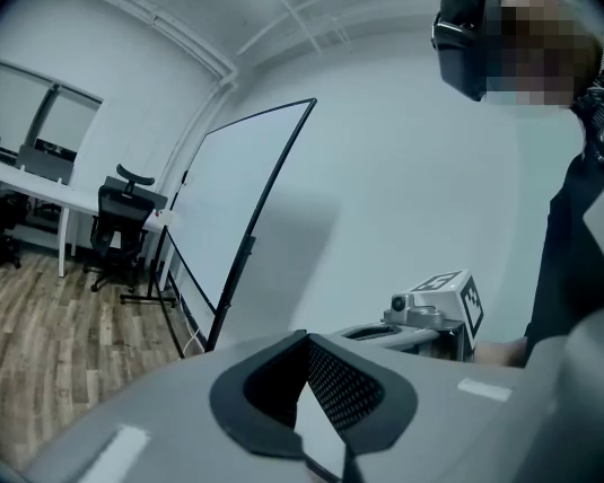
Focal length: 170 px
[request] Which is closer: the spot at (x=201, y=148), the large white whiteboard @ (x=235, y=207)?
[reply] the large white whiteboard @ (x=235, y=207)
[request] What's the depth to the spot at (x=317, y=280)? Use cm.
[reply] 81.2 cm
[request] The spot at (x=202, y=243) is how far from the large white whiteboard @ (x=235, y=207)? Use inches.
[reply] 10.5 in
